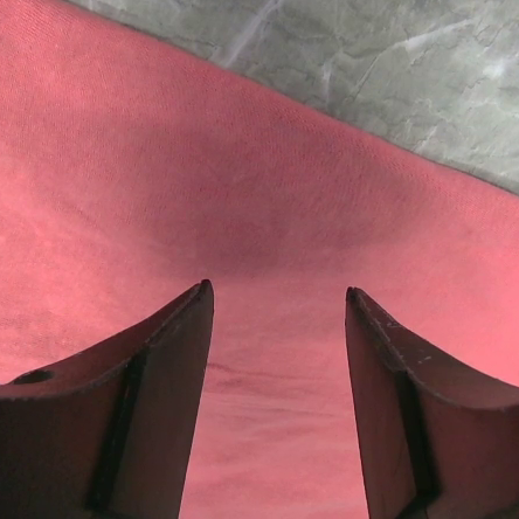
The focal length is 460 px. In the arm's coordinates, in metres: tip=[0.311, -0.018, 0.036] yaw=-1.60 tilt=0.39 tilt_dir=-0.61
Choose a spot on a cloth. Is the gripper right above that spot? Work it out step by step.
Cloth: pixel (106, 171)
Where the gripper would land: (265, 251)
Error right in the image ~ -0.049 m
Error up in the image ~ 0.037 m
Image right, in the arm's axes = (cos(yaw), sin(yaw)) = (cos(-1.60), sin(-1.60)) = (-0.029, -1.000)
Image up, in the arm's axes = (-sin(yaw), cos(yaw)) = (1.000, -0.029)
Move = error right * image right + error up * image up = -0.049 * (-0.029, -1.000) + 0.037 * (1.000, -0.029) = (0.038, 0.048) m
Goal = tip + move = (0.311, -0.018) + (0.038, 0.048) = (0.349, 0.030) m
Distance to move = sqrt(0.038**2 + 0.048**2) = 0.061 m
Lined up (within 0.02 m)? 0.061 >= 0.02, so no
